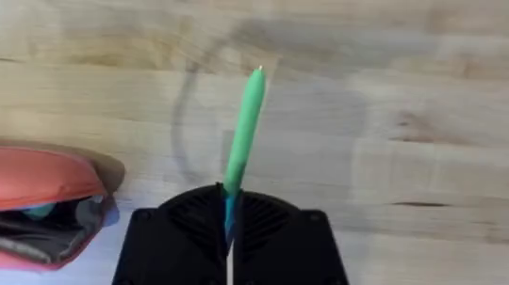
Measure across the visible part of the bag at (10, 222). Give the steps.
Actual size ~ 10.0 cm
Opposite edges: (7, 267), (15, 148)
Apparent size = sqrt((15 - 7)**2 + (267 - 148)**2) = 119 px
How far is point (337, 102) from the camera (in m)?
0.30
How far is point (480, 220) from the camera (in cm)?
32.8
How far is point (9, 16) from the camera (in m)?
0.29
